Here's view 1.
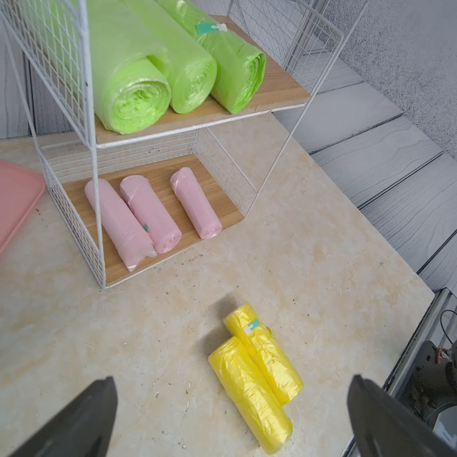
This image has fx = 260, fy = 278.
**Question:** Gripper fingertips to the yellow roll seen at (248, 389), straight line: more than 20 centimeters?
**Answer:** yes

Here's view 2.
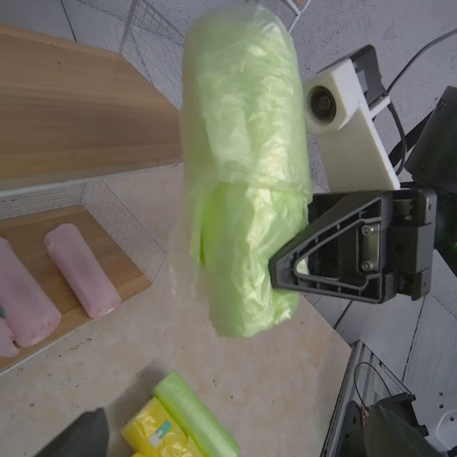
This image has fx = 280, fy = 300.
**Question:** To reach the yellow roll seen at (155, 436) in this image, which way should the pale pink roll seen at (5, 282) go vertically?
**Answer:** down

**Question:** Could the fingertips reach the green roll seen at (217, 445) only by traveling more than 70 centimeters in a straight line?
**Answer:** no

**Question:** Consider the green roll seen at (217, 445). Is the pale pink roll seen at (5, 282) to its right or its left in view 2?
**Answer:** left

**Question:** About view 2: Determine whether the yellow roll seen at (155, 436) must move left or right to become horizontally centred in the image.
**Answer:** right

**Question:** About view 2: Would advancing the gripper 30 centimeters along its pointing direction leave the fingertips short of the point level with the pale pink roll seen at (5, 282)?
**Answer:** no

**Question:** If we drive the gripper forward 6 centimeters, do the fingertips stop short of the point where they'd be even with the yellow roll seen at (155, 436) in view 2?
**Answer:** yes

